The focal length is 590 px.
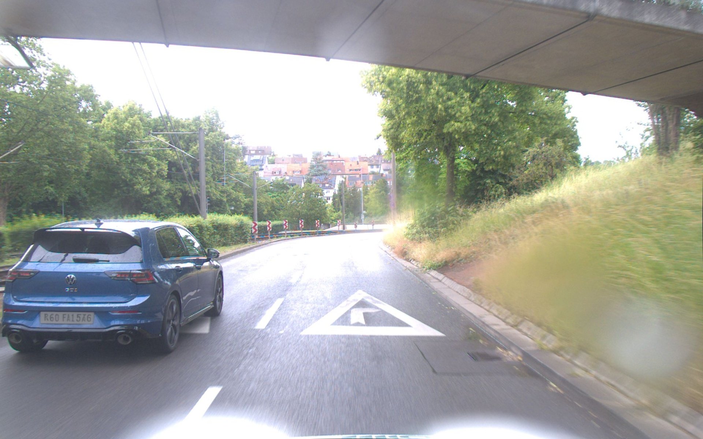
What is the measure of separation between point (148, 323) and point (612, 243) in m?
5.40

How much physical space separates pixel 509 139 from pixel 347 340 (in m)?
13.9

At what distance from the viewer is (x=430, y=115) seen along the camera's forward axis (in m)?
19.1

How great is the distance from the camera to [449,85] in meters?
20.2

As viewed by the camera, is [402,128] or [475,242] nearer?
[475,242]

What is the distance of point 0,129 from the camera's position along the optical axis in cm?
5384

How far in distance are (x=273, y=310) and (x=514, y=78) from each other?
903 centimetres

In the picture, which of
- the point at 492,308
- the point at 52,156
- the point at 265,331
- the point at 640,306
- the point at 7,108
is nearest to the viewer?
the point at 640,306

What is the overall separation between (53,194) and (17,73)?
51.1 metres

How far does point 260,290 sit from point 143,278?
7.11m

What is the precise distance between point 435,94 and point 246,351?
1354 centimetres

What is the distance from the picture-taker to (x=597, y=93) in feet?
53.3

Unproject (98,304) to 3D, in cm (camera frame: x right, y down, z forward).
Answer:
(-238, 78, 544)

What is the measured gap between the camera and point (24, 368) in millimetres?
5313

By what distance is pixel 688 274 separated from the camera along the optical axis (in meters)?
5.83

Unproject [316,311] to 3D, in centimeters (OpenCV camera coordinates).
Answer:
(-70, 157, 1024)

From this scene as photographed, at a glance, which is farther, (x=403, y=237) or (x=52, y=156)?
(x=52, y=156)

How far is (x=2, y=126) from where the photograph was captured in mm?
43541

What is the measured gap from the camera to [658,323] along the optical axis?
5562mm

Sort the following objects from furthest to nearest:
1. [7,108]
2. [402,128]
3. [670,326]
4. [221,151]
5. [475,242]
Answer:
[221,151], [7,108], [402,128], [475,242], [670,326]

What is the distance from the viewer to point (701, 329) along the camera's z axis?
486 centimetres

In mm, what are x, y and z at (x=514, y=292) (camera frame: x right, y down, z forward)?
(2423, 1128, 9099)

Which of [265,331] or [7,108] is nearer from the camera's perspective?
[265,331]
